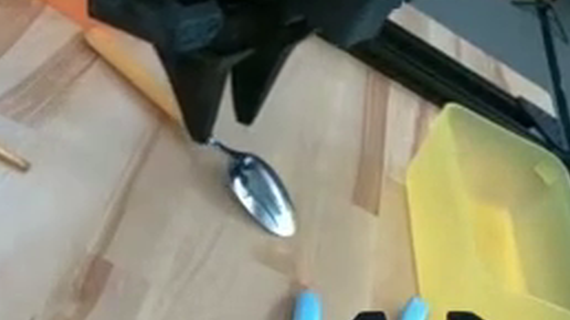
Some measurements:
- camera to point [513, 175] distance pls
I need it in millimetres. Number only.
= 620
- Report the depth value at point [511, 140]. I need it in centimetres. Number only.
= 60.9
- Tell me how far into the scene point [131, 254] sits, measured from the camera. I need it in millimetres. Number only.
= 391
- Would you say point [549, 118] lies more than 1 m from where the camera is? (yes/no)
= no
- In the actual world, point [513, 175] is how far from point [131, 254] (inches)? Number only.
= 14.4
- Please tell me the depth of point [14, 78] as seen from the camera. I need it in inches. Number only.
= 17.6
